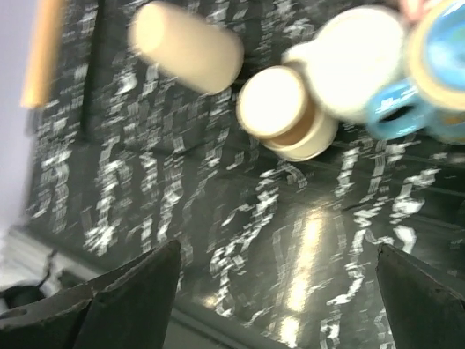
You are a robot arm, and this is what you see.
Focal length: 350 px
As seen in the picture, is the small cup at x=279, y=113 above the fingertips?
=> yes
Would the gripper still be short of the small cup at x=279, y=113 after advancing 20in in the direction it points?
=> no
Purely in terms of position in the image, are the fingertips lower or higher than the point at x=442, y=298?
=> higher
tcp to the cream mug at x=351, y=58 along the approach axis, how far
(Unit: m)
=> ~0.196m
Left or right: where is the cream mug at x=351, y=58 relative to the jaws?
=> right
